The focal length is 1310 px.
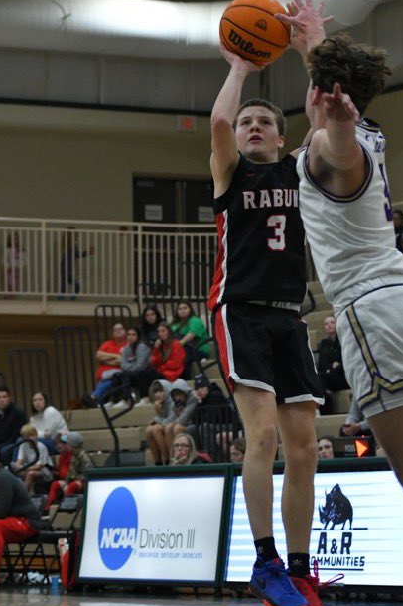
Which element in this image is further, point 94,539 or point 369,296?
point 94,539

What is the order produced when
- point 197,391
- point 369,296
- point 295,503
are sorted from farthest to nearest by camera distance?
point 197,391, point 295,503, point 369,296

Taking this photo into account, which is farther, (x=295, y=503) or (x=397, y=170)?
(x=397, y=170)

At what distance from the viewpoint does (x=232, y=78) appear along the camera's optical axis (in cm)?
557

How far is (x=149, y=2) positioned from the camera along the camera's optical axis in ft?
69.4

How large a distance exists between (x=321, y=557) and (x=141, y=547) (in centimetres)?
167

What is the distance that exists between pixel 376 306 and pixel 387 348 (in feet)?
0.52

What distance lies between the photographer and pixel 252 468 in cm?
540

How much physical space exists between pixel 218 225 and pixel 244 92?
18.9 metres

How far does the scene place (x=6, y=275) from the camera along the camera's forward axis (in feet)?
68.8

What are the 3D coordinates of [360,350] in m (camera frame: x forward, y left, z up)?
(4.57, -0.56, -0.16)

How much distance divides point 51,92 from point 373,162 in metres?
19.3

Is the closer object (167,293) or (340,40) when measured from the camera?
(340,40)

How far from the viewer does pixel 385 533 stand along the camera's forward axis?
881 cm

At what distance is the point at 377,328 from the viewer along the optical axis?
4539mm

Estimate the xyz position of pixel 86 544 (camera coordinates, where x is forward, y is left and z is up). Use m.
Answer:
(10.75, 0.94, -1.98)

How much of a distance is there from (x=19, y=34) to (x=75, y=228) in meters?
4.03

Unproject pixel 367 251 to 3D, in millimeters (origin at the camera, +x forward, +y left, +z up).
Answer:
(4679, -595, 183)

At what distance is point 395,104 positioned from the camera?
73.3 feet

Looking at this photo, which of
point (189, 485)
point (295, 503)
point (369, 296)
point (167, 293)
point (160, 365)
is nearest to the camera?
point (369, 296)

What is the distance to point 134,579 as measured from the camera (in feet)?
33.1

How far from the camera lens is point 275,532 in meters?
9.19

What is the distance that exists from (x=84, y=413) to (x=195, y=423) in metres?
4.29
